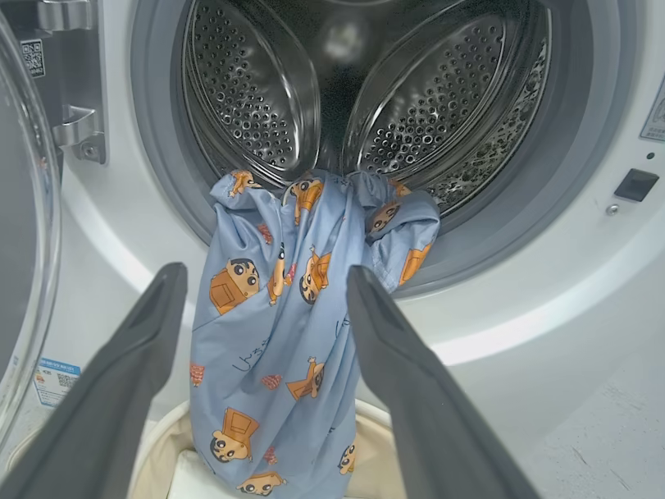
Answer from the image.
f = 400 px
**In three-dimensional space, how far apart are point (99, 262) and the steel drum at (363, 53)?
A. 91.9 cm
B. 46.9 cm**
B.

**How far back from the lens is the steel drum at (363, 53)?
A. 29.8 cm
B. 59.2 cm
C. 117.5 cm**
B.

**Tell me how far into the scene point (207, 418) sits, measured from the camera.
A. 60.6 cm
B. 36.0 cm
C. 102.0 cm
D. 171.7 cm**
B.

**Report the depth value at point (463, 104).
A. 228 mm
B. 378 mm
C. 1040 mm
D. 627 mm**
D.

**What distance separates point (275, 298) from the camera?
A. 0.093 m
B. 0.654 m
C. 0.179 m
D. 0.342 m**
D.

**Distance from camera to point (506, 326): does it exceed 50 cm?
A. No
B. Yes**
A.

